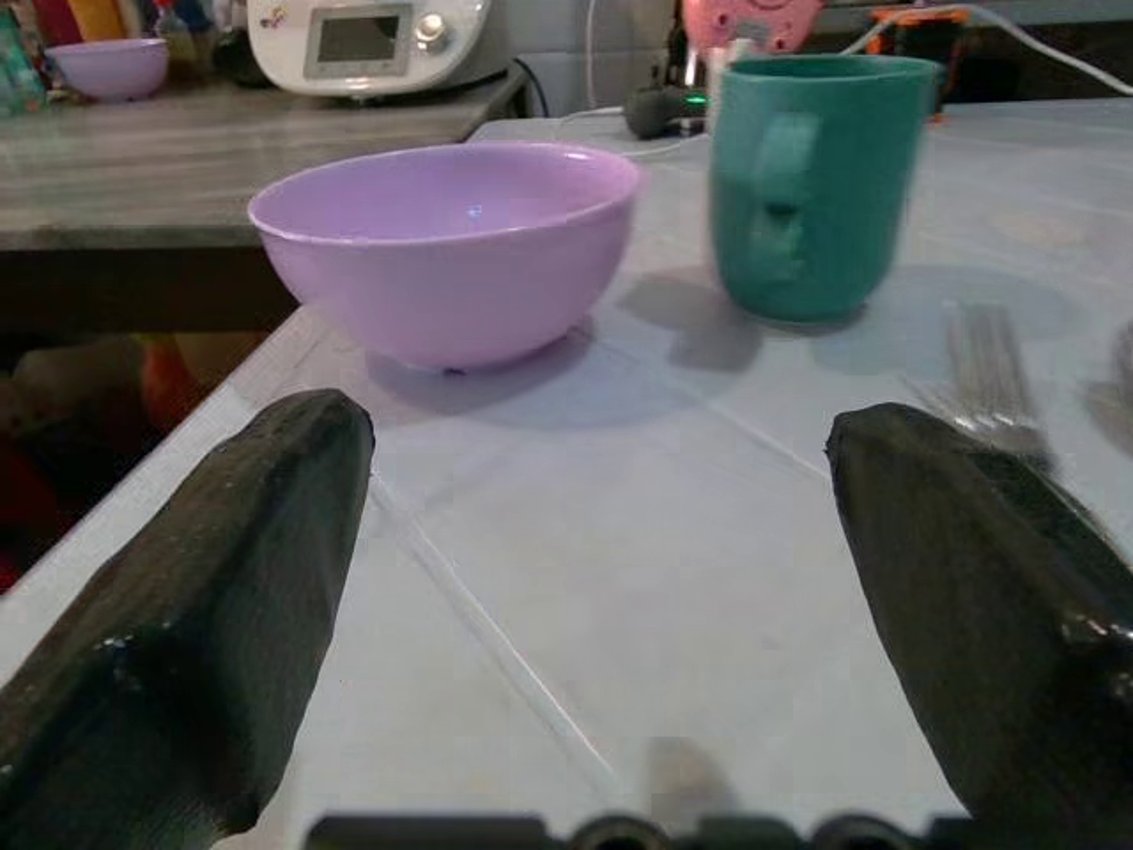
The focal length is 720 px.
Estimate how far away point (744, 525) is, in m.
0.194
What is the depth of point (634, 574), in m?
0.180
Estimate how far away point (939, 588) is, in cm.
7.4
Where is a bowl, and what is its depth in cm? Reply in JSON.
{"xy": [450, 255], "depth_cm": 21.7}
